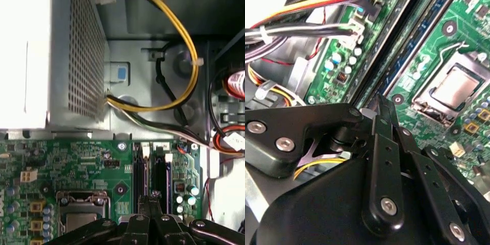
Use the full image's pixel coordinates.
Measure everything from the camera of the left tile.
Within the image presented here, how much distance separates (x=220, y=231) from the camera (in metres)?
0.097

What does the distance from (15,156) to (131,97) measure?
13.2cm

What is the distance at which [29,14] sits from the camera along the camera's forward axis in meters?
0.067

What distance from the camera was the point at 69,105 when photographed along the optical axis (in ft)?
0.283

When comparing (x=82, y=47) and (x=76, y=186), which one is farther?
(x=76, y=186)

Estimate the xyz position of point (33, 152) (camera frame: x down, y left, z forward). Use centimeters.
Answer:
(3.1, 8.9, 20.8)

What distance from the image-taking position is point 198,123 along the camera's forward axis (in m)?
0.211

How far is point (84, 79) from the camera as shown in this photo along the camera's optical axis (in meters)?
0.112

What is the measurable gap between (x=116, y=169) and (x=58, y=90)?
14.3 centimetres

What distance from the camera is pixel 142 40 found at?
22.0 centimetres

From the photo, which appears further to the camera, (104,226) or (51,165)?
(51,165)

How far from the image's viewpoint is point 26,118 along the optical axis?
66mm

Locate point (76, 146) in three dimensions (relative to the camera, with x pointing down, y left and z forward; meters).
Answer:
(0.025, 0.046, 0.208)

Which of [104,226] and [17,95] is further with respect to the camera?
[104,226]

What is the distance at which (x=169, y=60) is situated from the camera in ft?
0.713

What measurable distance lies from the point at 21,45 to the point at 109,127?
0.505 ft

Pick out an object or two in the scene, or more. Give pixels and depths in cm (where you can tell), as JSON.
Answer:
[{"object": "loose cables", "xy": [195, 77]}, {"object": "processor socket", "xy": [83, 201], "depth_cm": 20.1}, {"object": "memory slot rails", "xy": [141, 171], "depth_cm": 19.9}, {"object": "motherboard", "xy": [15, 169], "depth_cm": 21.1}]

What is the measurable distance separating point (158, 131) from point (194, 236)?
0.368 feet
